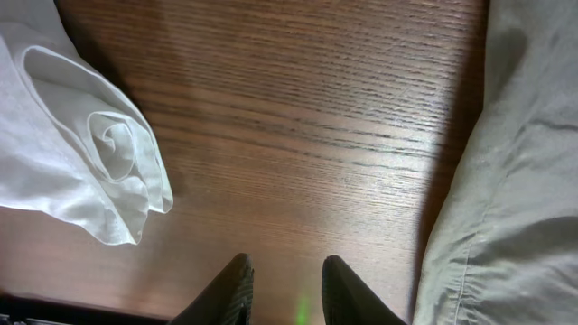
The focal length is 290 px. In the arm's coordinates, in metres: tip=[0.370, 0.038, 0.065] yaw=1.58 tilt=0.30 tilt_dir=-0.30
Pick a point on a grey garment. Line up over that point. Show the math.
Grey garment: at (500, 269)
Where the gripper would land: (301, 134)
Error right in the picture ≈ 0.133 m
Error up in the picture ≈ -0.088 m
Picture right, in the arm's axes = (cos(yaw), sin(yaw)) = (cos(1.58), sin(1.58)) = (-0.009, 1.000)
Picture up, in the arm's axes = (-sin(yaw), cos(yaw)) = (-1.000, -0.009)
Move = error right * picture right + error up * picture up = 0.133 * (-0.009, 1.000) + (-0.088) * (-1.000, -0.009) = (0.087, 0.134) m
New position = tip + move = (0.370, 0.038) + (0.087, 0.134) = (0.457, 0.172) m
Distance to move = sqrt(0.087^2 + 0.134^2) = 0.160 m
Lined up already (within 0.02 m)? 0.160 >= 0.02, so no
